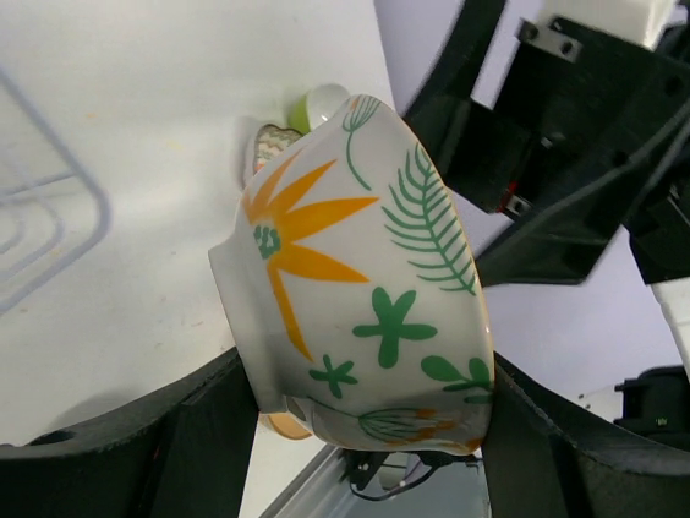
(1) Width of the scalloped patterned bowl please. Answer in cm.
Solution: 6.2 centimetres.
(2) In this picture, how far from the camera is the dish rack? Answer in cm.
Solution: 33.7 centimetres.
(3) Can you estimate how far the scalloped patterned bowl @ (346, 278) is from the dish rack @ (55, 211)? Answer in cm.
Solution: 32.8 centimetres.
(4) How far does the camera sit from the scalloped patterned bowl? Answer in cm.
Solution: 10.7 centimetres.
